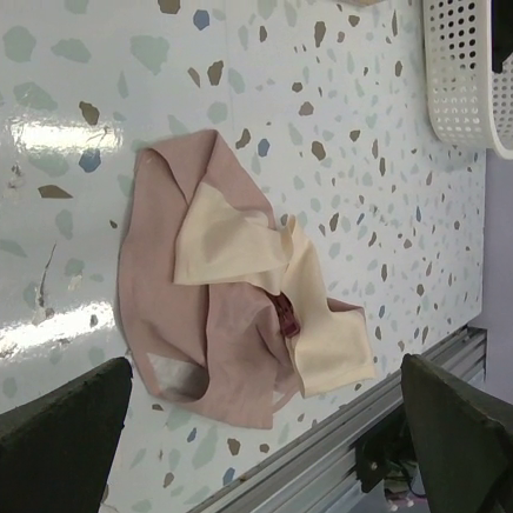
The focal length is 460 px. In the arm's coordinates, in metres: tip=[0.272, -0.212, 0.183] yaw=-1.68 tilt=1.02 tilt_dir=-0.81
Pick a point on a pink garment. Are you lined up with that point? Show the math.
Pink garment: pixel (220, 328)
Going straight down, the gripper lands at: (58, 301)
Error right in the picture ~ 0.111 m
Error up in the picture ~ -0.032 m
Picture right, in the arm's axes = (cos(yaw), sin(yaw)) = (cos(-1.68), sin(-1.68)) = (-0.109, -0.994)
Picture up, in the arm's axes = (-sin(yaw), cos(yaw)) = (0.994, -0.109)
Move = error right * picture right + error up * picture up = 0.111 * (-0.109, -0.994) + (-0.032) * (0.994, -0.109) = (-0.044, -0.107) m
New position = tip + move = (0.272, -0.212) + (-0.044, -0.107) = (0.228, -0.319) m
Length of the move = sqrt((-0.044)**2 + (-0.107)**2) = 0.116 m
Lined up (within 0.02 m)? 0.116 >= 0.02, so no
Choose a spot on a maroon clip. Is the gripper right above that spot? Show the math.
Maroon clip: pixel (288, 322)
Going straight down, the gripper lands at: (58, 301)
Error right in the picture ~ 0.157 m
Error up in the picture ~ -0.031 m
Picture right, in the arm's axes = (cos(yaw), sin(yaw)) = (cos(-1.68), sin(-1.68)) = (-0.109, -0.994)
Picture up, in the arm's axes = (-sin(yaw), cos(yaw)) = (0.994, -0.109)
Move = error right * picture right + error up * picture up = 0.157 * (-0.109, -0.994) + (-0.031) * (0.994, -0.109) = (-0.048, -0.153) m
New position = tip + move = (0.272, -0.212) + (-0.048, -0.153) = (0.224, -0.365) m
Length of the move = sqrt((-0.048)**2 + (-0.153)**2) = 0.160 m
Lined up (within 0.02 m)? 0.160 >= 0.02, so no
